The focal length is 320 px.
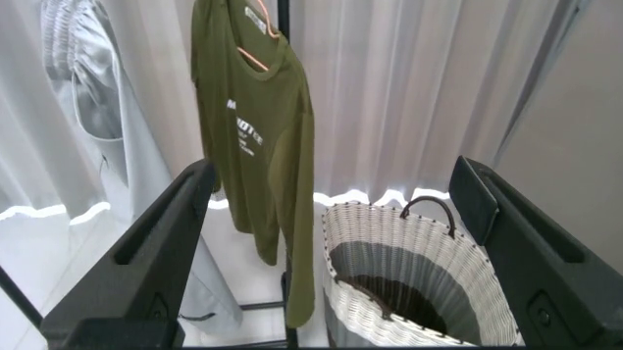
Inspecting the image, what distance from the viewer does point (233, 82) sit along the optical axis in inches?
23.08

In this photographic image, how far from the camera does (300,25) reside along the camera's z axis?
1165 millimetres

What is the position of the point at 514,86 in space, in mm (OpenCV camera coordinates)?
(957, -416, 1462)

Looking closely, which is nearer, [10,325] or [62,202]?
[10,325]

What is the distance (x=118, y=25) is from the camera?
3.567 ft

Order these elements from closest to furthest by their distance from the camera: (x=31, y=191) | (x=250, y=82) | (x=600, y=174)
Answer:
(x=250, y=82), (x=600, y=174), (x=31, y=191)

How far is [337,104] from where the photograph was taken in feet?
4.50

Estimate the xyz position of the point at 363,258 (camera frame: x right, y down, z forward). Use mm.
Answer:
(171, 272, 1028)

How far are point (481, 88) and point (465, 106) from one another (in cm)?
9.9

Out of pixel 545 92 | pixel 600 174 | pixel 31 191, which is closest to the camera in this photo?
pixel 600 174

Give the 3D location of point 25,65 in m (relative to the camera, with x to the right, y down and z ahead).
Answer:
(-1.045, -0.402, 1.129)

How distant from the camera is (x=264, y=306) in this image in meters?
1.13

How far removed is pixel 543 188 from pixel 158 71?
4.985 ft

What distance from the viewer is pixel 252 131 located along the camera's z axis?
608mm

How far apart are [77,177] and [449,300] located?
1.60m

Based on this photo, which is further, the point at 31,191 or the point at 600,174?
the point at 31,191

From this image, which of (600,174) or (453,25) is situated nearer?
(600,174)

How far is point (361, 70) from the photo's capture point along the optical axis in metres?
1.29

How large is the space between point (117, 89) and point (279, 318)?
91.3 cm

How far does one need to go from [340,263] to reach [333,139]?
25.70 inches

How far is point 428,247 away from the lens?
2.944 ft

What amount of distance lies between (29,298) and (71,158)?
584 millimetres

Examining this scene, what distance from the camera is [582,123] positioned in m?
1.03
